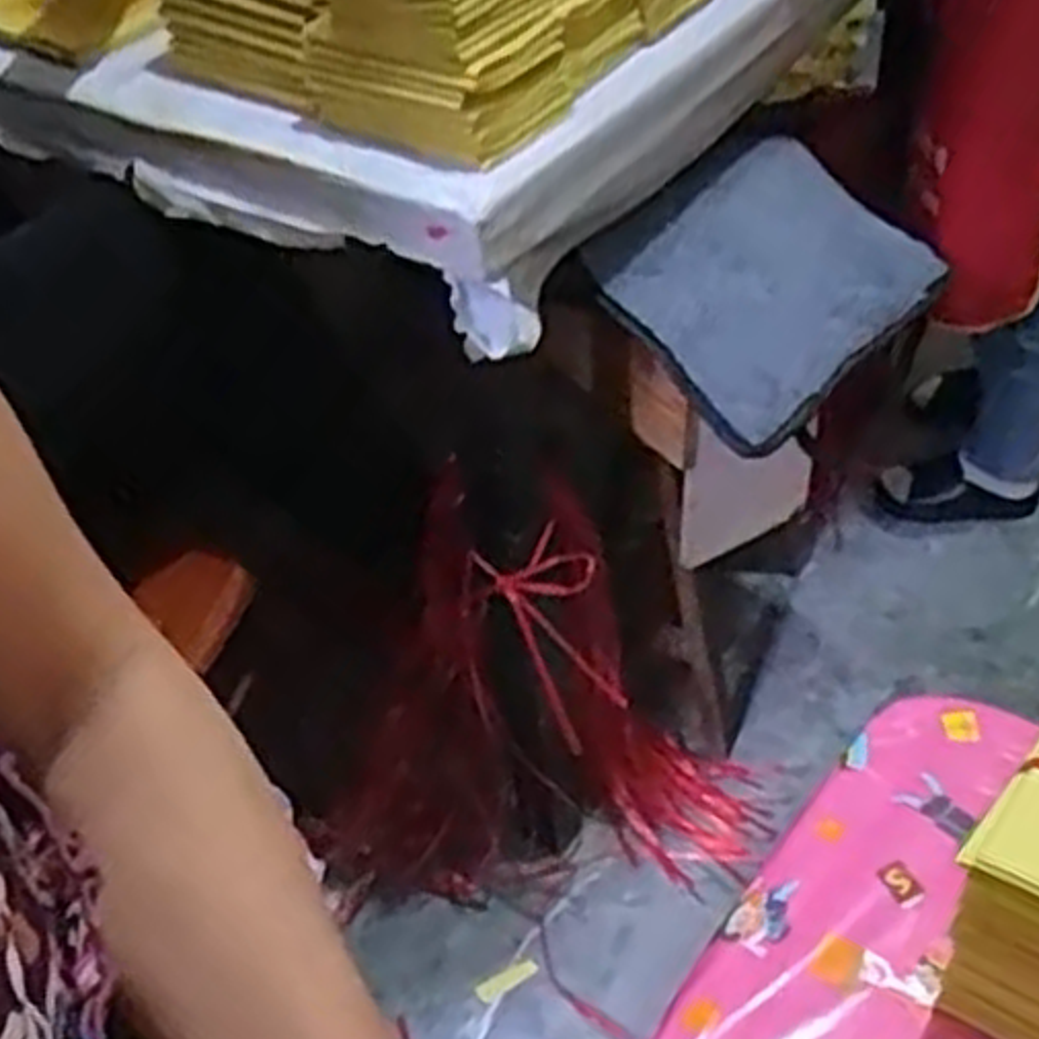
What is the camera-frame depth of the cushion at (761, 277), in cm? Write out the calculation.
Edge pixels: (713, 433), (927, 246)
Real size across the view ≈ 26.7 cm
Size in the image = √((927 - 713)² + (433 - 246)²) = 284 px
Focal length ≈ 1370 px
Distance = focal length · real size / size in the image = 1370 · 26.7 / 284 = 128.8 cm
